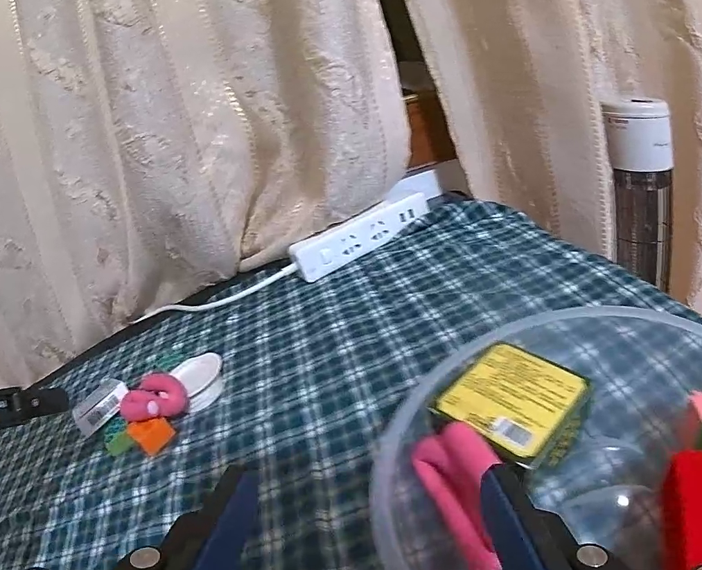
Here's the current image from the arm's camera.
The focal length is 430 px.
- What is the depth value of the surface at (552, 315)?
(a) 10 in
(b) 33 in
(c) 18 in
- a
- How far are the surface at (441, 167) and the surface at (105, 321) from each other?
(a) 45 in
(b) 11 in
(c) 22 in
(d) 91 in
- c
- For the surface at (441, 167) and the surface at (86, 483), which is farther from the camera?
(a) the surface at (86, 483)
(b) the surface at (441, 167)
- b
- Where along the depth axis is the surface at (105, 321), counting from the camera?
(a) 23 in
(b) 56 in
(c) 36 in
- a
